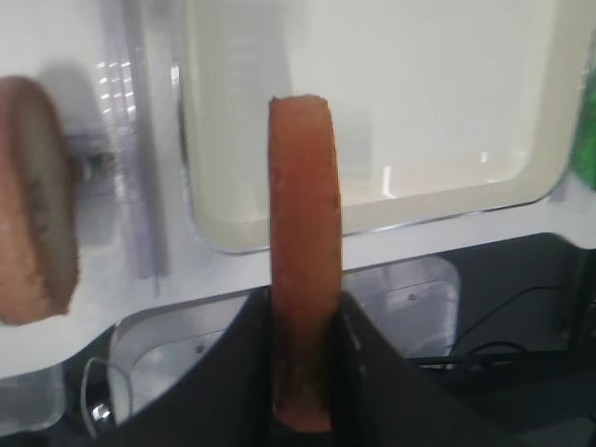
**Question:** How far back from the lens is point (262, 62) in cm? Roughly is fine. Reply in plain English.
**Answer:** Looks like 25 centimeters.

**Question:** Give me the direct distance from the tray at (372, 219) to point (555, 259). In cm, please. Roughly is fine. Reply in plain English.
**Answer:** Looks like 19 centimeters.

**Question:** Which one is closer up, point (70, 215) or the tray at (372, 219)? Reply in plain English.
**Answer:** Point (70, 215), I think.

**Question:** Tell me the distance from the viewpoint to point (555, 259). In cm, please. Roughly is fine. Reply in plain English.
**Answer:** Looks like 38 centimeters.

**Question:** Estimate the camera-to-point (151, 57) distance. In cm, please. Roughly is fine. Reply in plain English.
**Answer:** 23 centimeters, roughly.

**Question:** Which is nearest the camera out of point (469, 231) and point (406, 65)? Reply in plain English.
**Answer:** Point (406, 65) is nearer.

